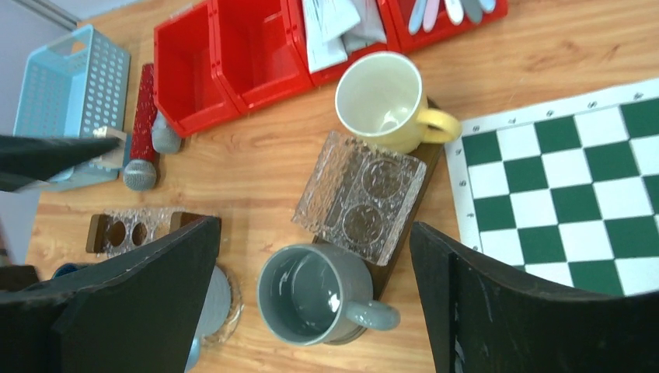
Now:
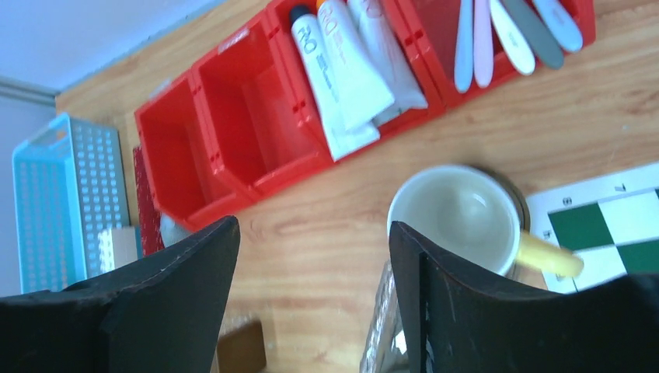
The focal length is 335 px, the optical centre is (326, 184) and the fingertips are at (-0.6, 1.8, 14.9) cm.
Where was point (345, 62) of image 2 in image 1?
out of view
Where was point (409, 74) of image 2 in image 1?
[377, 16]
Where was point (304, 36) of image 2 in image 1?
out of view
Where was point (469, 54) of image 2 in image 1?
[422, 8]
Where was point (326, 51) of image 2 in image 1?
out of view
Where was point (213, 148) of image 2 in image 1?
[216, 56]
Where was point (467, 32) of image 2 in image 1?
out of view
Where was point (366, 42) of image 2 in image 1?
out of view
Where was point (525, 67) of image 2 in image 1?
[456, 17]
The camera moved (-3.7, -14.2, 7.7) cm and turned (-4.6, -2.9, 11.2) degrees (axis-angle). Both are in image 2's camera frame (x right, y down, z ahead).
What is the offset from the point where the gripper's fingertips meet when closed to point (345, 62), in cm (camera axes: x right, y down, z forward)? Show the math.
Match in image 1: out of view, so can't triangulate
Depth by eye ≈ 29.2 cm
Right of the camera = (x − centre x) × depth ÷ focal length = (345 − 326) × 29.2 ÷ 335 = 1.7 cm
Down from the camera = (y − centre y) × depth ÷ focal length = (62 − 184) × 29.2 ÷ 335 = -10.6 cm
Offset = (right, down, depth) − fingertips = (1.7, -10.6, 29.2) − (-0.6, 1.8, 14.9) = (2.3, -12.4, 14.3) cm
Is that point where the fingertips would close? no
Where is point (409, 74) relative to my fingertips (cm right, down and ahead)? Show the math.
Match in image 1: (377, 16)
Lens distortion: small
Without the rotation = (377, 16) rotated by (4.6, 2.9, -11.2) degrees = (359, -29)
Shift in y = -29 − 74 = -103 px
Pixels from centre = -29 − 184 = -213 px
Depth = (focal length × move down − pixels from centre × move ahead) ÷ shift = (335 × (-14.2) − (-213) × 7.7) ÷ (-103) = (-4757 − (-1640.1)) ÷ (-103) = -3116.9 ÷ (-103) = 30.3 cm
Right of the camera ≈ 7.6 cm
Down from the camera ≈ -10.1 cm
Offset = (right, down, depth) − fingertips = (7.6, -10.1, 30.3) − (-0.6, 1.8, 14.9) = (8.2, -11.9, 15.4) cm
Is that point where the fingertips would close? no
